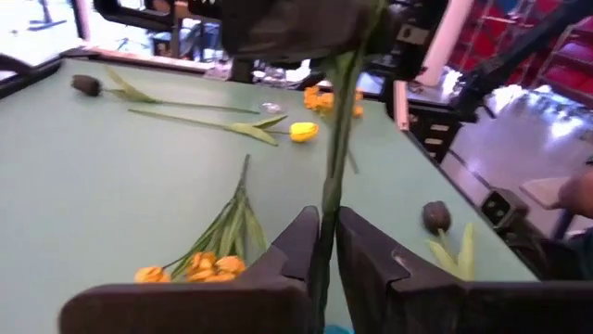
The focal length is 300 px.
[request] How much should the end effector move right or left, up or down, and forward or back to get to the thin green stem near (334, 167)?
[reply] 2 mm right, 20 mm up, 2 mm forward
